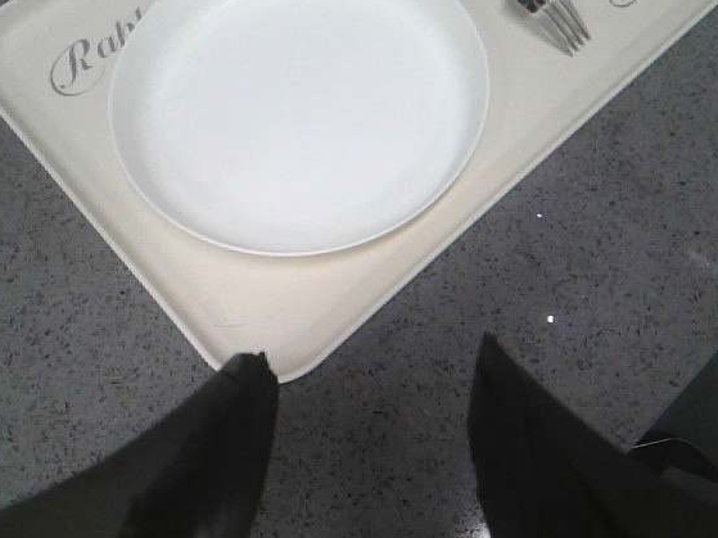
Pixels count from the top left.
the spot at pixel (651, 59) compared to the spot at pixel (258, 482), nearer: spot at pixel (258, 482)
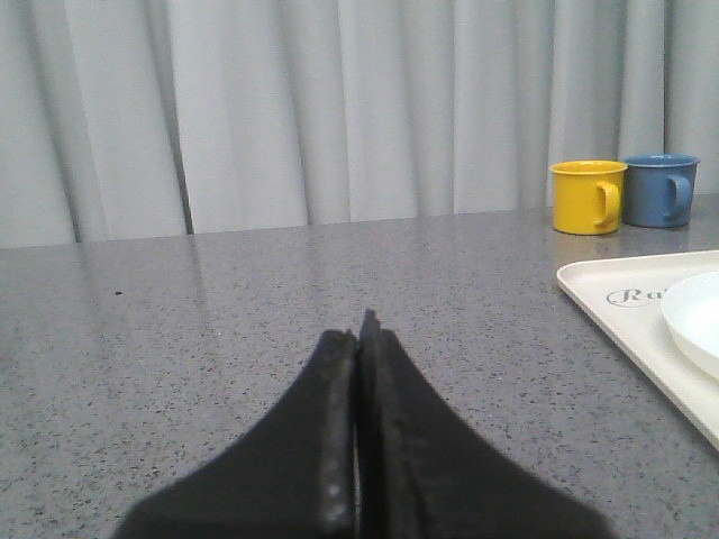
the spot at pixel (308, 325) compared to the spot at pixel (610, 434), nearer: spot at pixel (610, 434)
